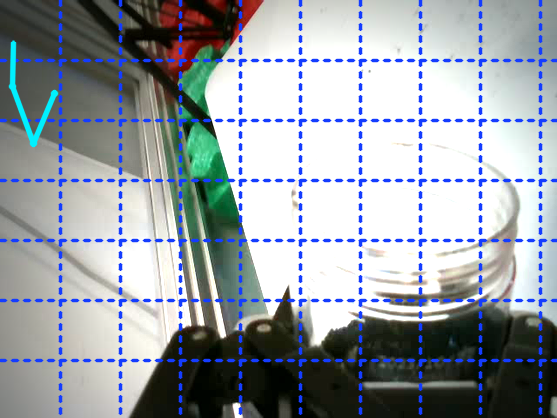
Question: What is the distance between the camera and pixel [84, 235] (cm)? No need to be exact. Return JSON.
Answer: {"answer_cm": 71}

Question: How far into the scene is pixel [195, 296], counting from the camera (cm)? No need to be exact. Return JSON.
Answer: {"answer_cm": 64}

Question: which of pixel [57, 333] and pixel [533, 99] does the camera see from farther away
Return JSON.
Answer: {"answer": "pixel [57, 333]"}

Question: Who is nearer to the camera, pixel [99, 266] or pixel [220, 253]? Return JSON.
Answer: {"answer": "pixel [99, 266]"}

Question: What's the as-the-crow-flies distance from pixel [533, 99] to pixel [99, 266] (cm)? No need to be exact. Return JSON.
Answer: {"answer_cm": 55}

